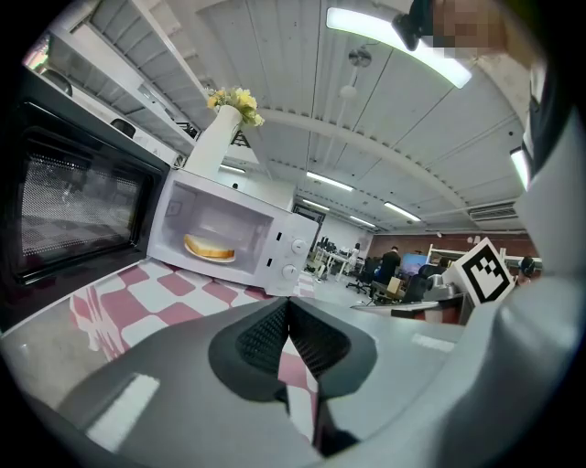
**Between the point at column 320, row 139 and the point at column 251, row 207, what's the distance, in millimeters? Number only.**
2698

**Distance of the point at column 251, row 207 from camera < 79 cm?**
yes

